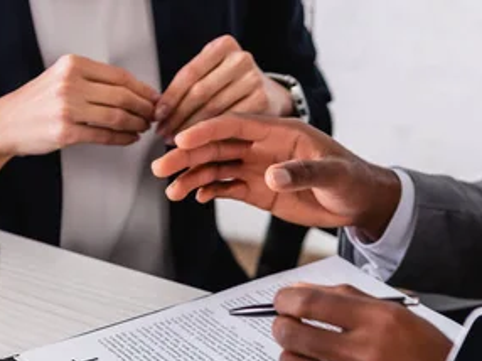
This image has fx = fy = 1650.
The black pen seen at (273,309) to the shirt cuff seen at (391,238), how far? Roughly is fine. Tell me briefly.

Roughly 0.2 m in a straight line.

